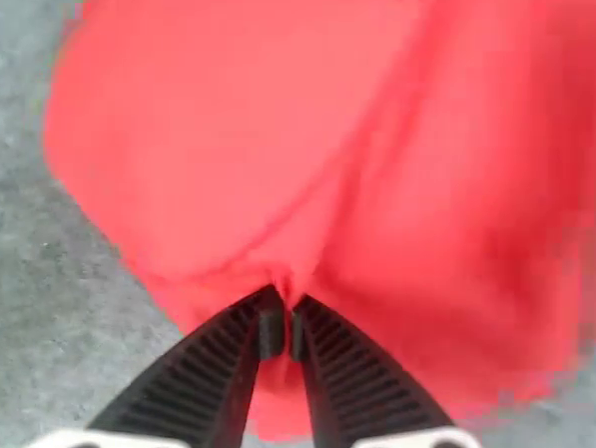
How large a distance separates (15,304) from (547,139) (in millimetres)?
190

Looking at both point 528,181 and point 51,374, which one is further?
point 51,374

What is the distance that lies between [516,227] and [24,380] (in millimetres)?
189

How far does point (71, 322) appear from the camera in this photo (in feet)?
0.552

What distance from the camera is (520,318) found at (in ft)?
0.507

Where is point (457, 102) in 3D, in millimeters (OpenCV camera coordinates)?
(48, -37, 135)

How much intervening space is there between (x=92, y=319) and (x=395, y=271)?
111 millimetres

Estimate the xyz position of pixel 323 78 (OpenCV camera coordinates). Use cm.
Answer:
(0.8, -4.2, 13.1)

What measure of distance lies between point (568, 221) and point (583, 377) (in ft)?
0.240

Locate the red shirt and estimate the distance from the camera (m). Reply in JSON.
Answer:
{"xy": [316, 157], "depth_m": 0.136}

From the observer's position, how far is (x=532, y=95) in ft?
0.445

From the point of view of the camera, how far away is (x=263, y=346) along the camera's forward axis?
0.121 m

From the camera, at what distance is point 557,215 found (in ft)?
0.484

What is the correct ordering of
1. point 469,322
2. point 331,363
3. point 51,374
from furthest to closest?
point 51,374 > point 469,322 > point 331,363

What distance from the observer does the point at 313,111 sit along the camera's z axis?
5.26 inches

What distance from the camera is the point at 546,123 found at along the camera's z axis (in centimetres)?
13.9

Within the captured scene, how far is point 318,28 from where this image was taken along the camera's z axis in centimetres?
12.7

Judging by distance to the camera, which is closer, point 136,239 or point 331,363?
point 331,363
